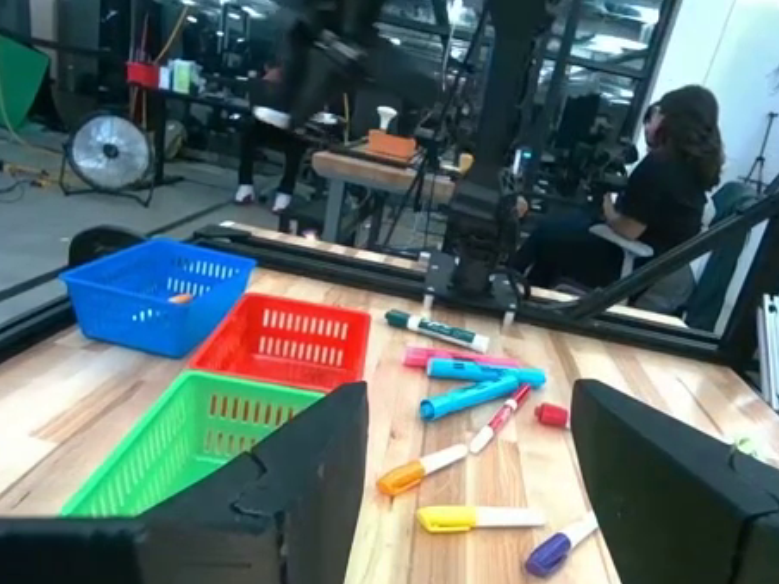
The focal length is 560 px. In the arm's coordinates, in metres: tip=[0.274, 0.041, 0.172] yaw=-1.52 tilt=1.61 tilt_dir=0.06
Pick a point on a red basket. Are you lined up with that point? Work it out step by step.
Red basket: pixel (285, 341)
Going straight down, the gripper lands: below the image
Offset right in the image ≈ -0.119 m
Offset up in the image ≈ 0.378 m
Image right, in the arm's axes = (cos(yaw), sin(yaw)) = (cos(-1.52), sin(-1.52)) = (0.051, -0.999)
Image up, in the arm's axes = (-sin(yaw), cos(yaw)) = (0.999, 0.051)
Move = offset right × image right + offset up × image up = -0.119 × (0.051, -0.999) + 0.378 × (0.999, 0.051) = (0.372, 0.138) m
Target = tip + move = (0.274, 0.041) + (0.372, 0.138) = (0.646, 0.179) m
Distance to move = √(0.372² + 0.138²) = 0.397 m
Lined up (within 0.02 m)? 0.397 ≥ 0.02, so no
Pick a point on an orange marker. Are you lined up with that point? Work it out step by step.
Orange marker: pixel (404, 478)
Going straight down, the gripper lands: below the image
Offset right in the image ≈ 0.001 m
Offset up in the image ≈ 0.227 m
Image right, in the arm's axes = (cos(yaw), sin(yaw)) = (cos(-1.52), sin(-1.52)) = (0.051, -0.999)
Image up, in the arm's axes = (-sin(yaw), cos(yaw)) = (0.999, 0.051)
Move = offset right × image right + offset up × image up = 0.001 × (0.051, -0.999) + 0.227 × (0.999, 0.051) = (0.227, 0.011) m
Target = tip + move = (0.274, 0.041) + (0.227, 0.011) = (0.501, 0.052) m
Distance to move = √(0.227² + 0.011²) = 0.227 m
Lined up (within 0.02 m)? 0.227 ≥ 0.02, so no
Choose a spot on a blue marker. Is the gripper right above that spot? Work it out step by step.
Blue marker: pixel (457, 400)
Going straight down, the gripper lands: below the image
Offset right in the image ≈ 0.041 m
Offset up in the image ≈ 0.336 m
Image right, in the arm's axes = (cos(yaw), sin(yaw)) = (cos(-1.52), sin(-1.52)) = (0.051, -0.999)
Image up, in the arm's axes = (-sin(yaw), cos(yaw)) = (0.999, 0.051)
Move = offset right × image right + offset up × image up = 0.041 × (0.051, -0.999) + 0.336 × (0.999, 0.051) = (0.338, -0.024) m
Target = tip + move = (0.274, 0.041) + (0.338, -0.024) = (0.612, 0.017) m
Distance to move = √(0.338² + (-0.024)²) = 0.339 m
Lined up (within 0.02 m)? 0.339 ≥ 0.02, so no
